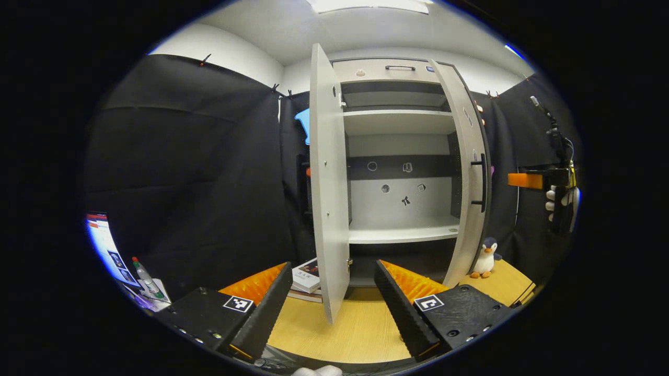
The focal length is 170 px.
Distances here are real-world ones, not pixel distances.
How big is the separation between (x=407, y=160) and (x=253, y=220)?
885 millimetres

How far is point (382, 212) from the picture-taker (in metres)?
0.726

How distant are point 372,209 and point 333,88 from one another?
56.8cm

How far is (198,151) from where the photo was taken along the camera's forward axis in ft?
1.780

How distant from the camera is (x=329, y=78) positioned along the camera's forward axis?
30.4 centimetres

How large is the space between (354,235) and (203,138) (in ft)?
2.640

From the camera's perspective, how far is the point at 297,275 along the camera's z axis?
64.6 cm

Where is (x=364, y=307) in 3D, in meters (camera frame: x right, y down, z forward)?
(0.097, 0.496, 0.480)

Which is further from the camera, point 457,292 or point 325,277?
point 325,277

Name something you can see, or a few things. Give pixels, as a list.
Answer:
- wooden table (339,334)
- toy penguin (485,258)

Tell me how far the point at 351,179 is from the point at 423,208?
1.187ft

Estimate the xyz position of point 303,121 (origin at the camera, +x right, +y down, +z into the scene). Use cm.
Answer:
(-24.2, -55.4, 107.6)

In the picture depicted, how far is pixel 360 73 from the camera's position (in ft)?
1.415

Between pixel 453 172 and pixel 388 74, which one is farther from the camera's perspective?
pixel 453 172

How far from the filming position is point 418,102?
1.903 ft

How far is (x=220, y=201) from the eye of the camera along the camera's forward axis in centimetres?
68.1

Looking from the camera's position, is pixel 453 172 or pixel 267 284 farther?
pixel 453 172

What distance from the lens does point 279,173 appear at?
1.108 metres
